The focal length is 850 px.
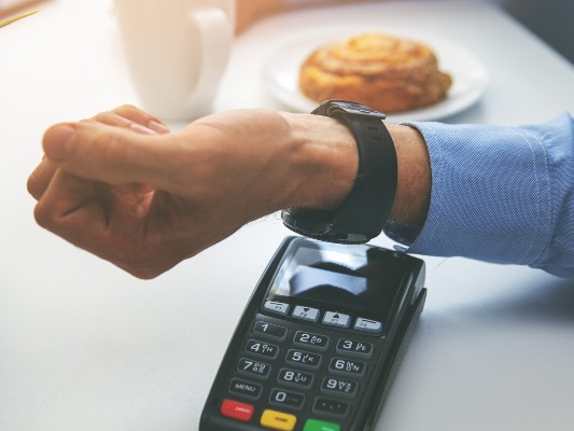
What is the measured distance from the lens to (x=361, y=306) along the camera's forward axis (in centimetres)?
51

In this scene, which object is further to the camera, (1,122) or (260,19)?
(260,19)

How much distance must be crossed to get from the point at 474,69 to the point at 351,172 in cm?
38

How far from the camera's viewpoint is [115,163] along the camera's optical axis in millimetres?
427

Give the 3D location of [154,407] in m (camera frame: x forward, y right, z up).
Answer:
(0.48, -0.08, -0.11)

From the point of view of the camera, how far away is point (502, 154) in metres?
0.58

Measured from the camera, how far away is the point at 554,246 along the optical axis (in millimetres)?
571

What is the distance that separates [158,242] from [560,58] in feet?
2.00

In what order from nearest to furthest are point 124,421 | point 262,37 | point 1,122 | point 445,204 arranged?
point 124,421
point 445,204
point 1,122
point 262,37

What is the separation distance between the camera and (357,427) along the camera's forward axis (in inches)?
17.2

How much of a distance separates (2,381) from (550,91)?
0.61 metres

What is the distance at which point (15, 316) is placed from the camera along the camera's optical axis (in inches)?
21.6

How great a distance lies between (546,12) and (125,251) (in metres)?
1.21

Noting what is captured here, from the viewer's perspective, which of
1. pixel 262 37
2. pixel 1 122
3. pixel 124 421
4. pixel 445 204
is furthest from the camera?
pixel 262 37

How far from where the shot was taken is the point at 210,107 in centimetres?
81

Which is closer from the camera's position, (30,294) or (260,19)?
(30,294)

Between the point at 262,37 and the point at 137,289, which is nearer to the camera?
the point at 137,289

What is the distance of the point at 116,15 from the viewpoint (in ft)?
2.53

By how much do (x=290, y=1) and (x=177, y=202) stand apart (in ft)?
2.02

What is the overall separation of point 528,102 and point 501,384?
402mm

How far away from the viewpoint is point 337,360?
18.7 inches

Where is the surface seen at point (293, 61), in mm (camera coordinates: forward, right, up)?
(881, 7, 160)

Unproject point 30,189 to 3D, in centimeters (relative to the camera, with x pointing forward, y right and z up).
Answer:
(49, -15, 2)
